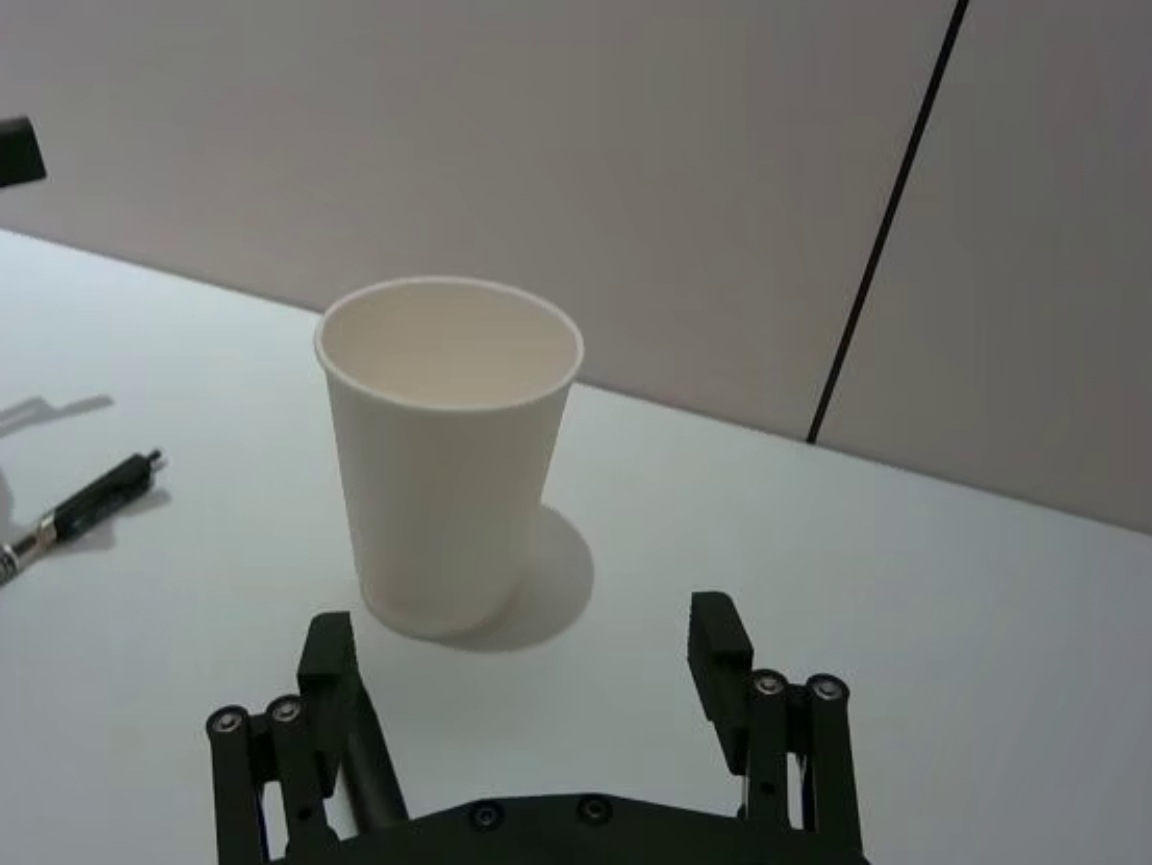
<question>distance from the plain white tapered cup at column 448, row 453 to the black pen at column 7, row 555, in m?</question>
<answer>Around 0.192m.</answer>
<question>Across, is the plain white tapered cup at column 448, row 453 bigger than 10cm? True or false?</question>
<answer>False.</answer>
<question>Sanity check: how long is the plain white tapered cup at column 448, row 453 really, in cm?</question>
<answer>Around 13.0cm.</answer>
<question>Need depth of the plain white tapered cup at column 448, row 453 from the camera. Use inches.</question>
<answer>Around 9.7in.</answer>
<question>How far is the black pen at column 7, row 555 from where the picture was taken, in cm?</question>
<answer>Around 31.4cm.</answer>
